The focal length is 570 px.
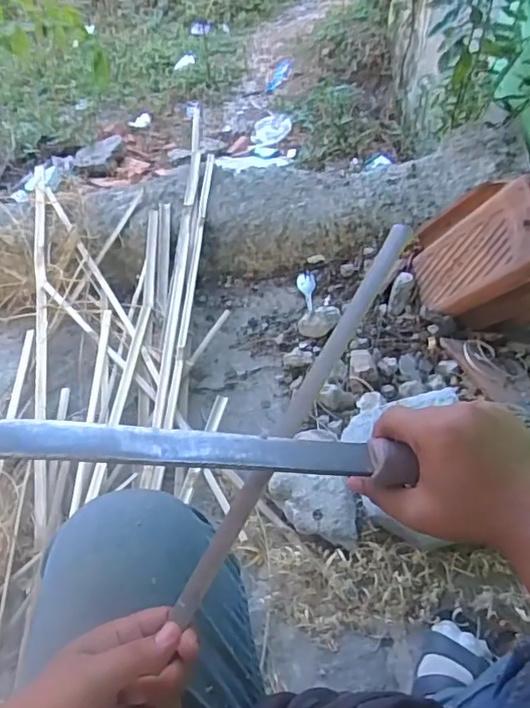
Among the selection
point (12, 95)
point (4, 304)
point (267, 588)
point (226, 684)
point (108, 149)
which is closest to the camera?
point (226, 684)

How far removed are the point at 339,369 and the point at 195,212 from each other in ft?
1.484

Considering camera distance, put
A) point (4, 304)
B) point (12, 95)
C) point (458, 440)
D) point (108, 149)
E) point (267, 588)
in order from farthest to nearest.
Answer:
1. point (12, 95)
2. point (108, 149)
3. point (4, 304)
4. point (267, 588)
5. point (458, 440)

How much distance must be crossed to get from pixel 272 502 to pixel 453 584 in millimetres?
289

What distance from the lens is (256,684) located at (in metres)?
0.419

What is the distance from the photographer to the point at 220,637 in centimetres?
41.3

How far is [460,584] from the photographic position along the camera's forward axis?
2.627 ft

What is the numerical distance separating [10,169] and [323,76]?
1228 millimetres

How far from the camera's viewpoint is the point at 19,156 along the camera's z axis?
205.7 cm

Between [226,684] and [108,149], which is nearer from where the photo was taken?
[226,684]

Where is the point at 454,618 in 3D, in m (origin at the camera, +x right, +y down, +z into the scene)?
(0.263, 0.368, 0.768)

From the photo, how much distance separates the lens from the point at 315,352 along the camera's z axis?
107.9cm

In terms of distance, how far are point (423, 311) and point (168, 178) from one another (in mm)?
613

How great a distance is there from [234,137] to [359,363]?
4.633 ft

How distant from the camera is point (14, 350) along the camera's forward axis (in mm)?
1086

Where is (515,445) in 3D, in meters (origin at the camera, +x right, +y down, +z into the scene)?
(0.163, 0.061, 0.376)

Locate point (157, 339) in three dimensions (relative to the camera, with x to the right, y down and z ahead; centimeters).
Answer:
(-20.0, -2.3, 105.2)

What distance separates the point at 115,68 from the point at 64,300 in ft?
5.697

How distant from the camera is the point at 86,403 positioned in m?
1.000

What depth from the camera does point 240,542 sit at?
2.788 feet

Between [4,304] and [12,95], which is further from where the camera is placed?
[12,95]

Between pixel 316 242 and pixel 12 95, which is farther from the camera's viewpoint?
pixel 12 95

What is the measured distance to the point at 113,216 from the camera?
1.202m
